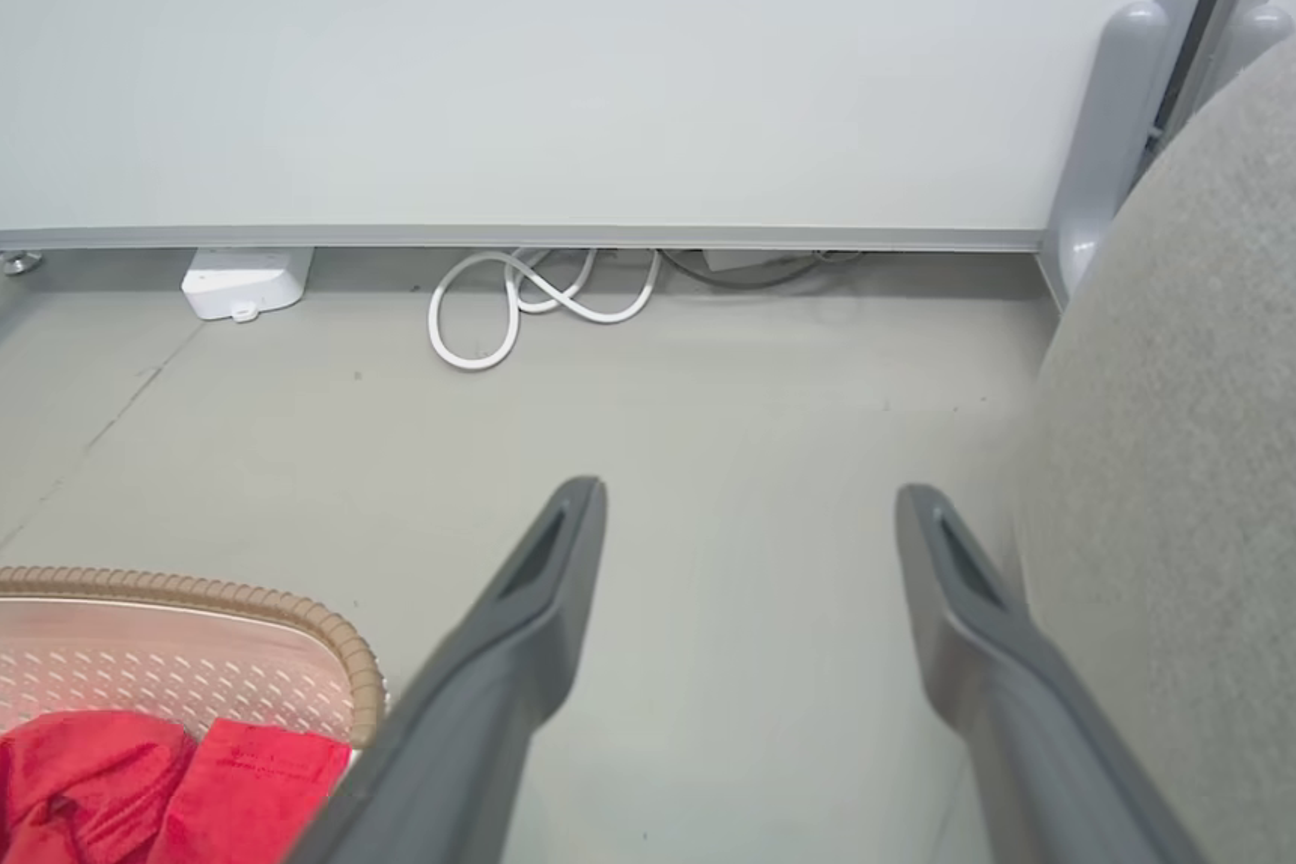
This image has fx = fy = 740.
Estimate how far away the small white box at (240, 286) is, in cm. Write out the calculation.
True size ~ 10.2 cm
Edge pixels: (181, 287), (304, 285)
Size in pixels = sqrt((304 - 181)**2 + (287 - 285)**2) = 123 px
Depth = focal length * true size / size in pixels = 740 * 10.2 / 123 = 61.4 cm
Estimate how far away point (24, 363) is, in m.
0.622
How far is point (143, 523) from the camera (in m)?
0.505
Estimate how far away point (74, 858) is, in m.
0.294
